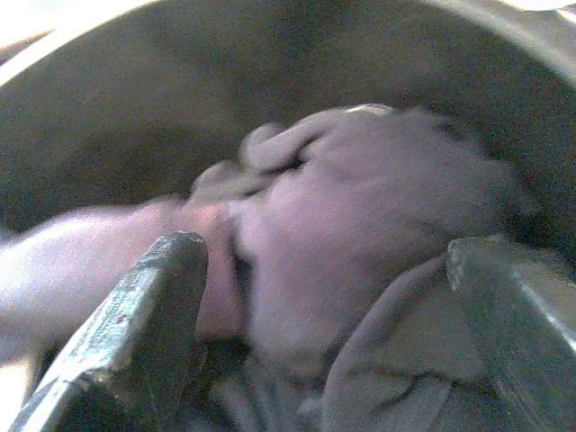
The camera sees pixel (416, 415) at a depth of 10.5 cm.
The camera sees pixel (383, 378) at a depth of 10.5 cm.
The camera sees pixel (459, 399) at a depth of 10.2 cm.
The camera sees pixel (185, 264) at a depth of 8.3 cm.
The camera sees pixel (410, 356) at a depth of 10.5 cm.
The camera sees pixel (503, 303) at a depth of 7.6 cm.
